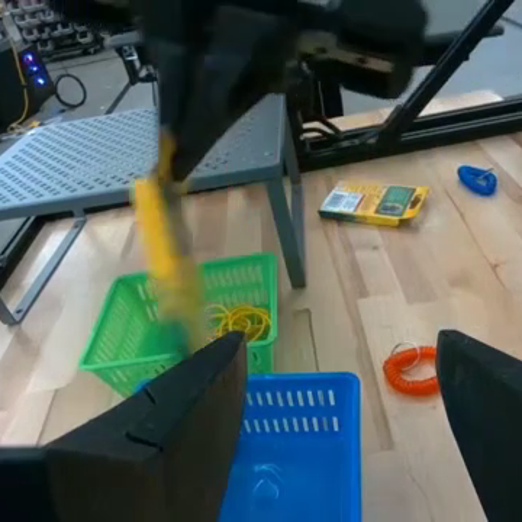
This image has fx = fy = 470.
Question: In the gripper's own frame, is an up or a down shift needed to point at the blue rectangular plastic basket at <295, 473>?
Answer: Down

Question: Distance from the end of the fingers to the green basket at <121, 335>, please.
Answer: 0.341 m

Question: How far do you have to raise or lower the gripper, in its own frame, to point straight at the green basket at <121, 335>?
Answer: Down 0.140 m

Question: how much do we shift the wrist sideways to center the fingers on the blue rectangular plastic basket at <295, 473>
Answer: Left 0.015 m

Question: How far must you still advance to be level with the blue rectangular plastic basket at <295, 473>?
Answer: 0.151 m

